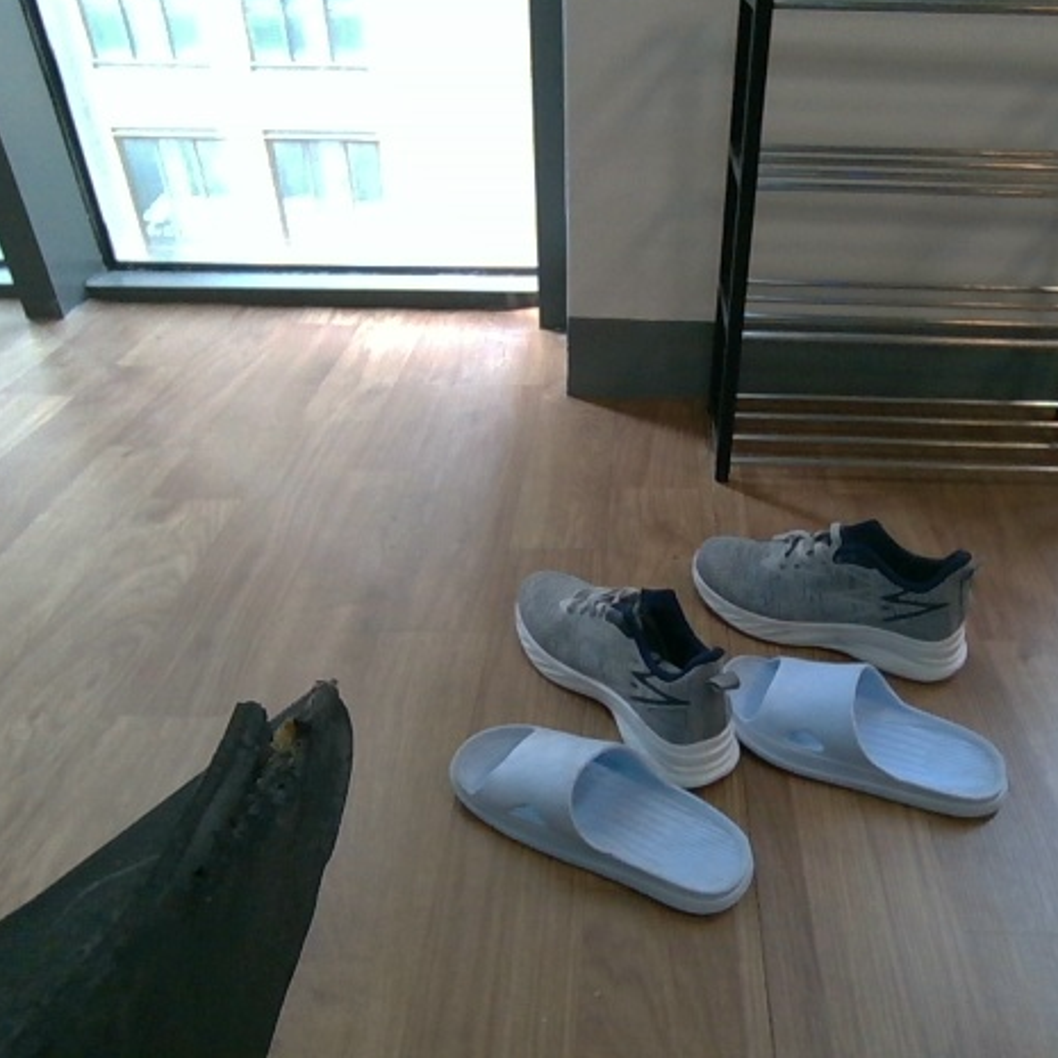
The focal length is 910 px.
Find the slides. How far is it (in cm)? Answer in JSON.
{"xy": [601, 815], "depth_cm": 64.7}
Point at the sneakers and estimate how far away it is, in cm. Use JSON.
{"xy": [626, 670], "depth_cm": 73.2}
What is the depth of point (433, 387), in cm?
133.1
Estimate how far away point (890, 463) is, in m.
1.122
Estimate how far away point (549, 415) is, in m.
1.244
